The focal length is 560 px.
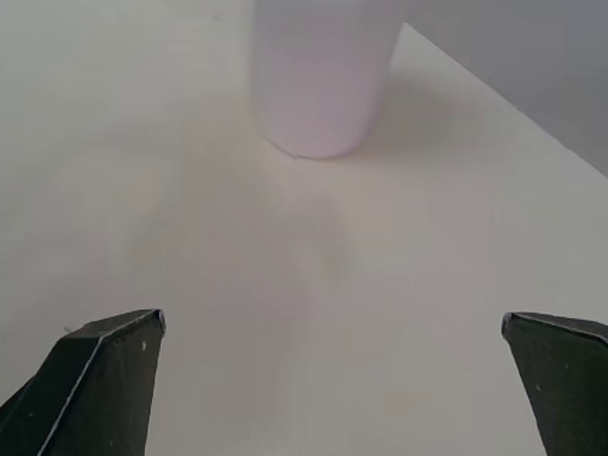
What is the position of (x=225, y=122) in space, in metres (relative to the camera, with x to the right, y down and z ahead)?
(-0.047, -0.063, 0.343)

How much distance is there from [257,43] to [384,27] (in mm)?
65

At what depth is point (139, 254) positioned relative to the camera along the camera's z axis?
28.1 cm

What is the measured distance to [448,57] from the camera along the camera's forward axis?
1.372ft

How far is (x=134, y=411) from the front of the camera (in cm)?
8.2

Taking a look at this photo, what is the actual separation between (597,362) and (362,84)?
0.24 m

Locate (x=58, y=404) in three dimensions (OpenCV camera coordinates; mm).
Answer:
(-28, 20, 62)

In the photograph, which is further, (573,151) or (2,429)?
(573,151)

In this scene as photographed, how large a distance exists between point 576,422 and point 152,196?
0.26m

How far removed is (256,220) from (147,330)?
216 millimetres

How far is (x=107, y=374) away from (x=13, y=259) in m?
0.23

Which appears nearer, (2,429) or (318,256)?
(2,429)

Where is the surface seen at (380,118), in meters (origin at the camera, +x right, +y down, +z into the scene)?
(0.049, -0.070, 0.369)

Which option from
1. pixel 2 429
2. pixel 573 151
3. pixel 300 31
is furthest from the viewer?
pixel 573 151

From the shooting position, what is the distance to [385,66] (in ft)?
0.98

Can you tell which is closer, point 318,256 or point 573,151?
point 318,256

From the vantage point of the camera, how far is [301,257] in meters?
0.30

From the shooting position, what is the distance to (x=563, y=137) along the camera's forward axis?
39.5 centimetres

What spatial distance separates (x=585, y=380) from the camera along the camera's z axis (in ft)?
0.26

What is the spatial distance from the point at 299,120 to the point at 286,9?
0.06 m

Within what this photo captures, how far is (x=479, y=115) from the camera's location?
0.39m

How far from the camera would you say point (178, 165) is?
0.32 meters

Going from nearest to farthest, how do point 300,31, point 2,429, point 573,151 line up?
point 2,429 → point 300,31 → point 573,151
